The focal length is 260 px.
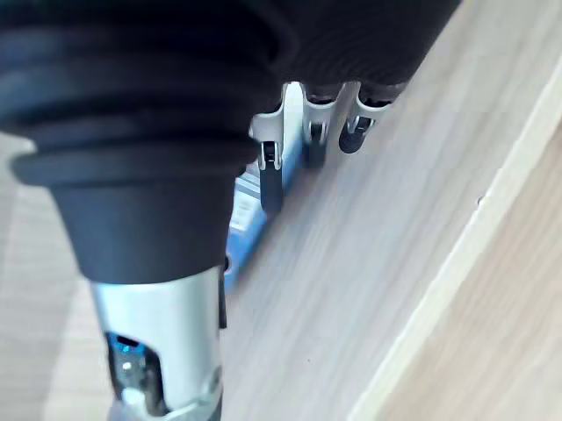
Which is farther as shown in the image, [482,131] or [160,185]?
[482,131]

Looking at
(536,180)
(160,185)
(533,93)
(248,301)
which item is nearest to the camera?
(160,185)

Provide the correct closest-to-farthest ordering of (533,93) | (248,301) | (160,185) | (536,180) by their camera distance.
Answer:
(160,185) → (533,93) → (536,180) → (248,301)

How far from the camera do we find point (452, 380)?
0.158 m

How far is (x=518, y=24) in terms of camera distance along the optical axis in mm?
105

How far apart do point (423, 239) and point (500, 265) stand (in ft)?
0.186

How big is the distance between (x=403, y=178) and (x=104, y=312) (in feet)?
0.452

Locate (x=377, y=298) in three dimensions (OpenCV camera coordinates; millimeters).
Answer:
(54, 40, 138)

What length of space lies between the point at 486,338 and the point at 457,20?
0.172 m

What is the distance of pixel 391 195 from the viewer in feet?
0.461

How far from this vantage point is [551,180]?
0.438 ft

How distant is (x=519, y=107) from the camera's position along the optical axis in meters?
0.105

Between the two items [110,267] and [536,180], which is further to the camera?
[536,180]

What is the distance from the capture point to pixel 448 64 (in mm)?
126

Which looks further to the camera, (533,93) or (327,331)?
(327,331)

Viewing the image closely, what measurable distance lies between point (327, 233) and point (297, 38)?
0.121 metres

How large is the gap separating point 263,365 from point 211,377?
13.9cm

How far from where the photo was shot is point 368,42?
68 mm

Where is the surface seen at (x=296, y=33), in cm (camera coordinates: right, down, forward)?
(0.5, -4.3, 6.1)

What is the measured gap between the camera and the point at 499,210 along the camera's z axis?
0.120 metres

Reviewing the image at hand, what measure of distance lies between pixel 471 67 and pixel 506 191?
59mm

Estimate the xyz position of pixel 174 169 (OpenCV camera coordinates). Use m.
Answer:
(-0.020, -0.010, 0.051)

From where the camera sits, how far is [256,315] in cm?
20.7
